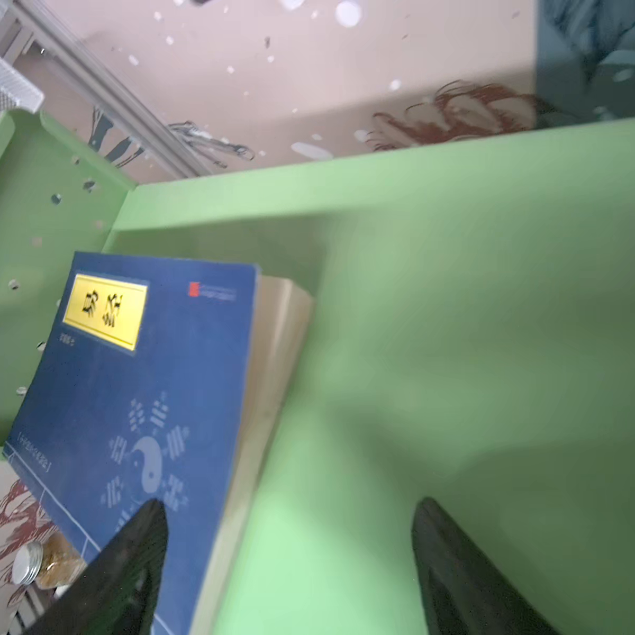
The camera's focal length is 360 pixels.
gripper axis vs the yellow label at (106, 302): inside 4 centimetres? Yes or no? no
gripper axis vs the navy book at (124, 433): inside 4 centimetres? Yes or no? no
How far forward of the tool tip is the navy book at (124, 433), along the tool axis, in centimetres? 6.1 centimetres forward.
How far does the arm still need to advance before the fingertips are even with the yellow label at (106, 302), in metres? Around 0.118 metres to go.
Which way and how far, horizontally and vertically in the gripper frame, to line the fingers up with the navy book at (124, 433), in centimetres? Go 7.4 centimetres left and 3.2 centimetres down.
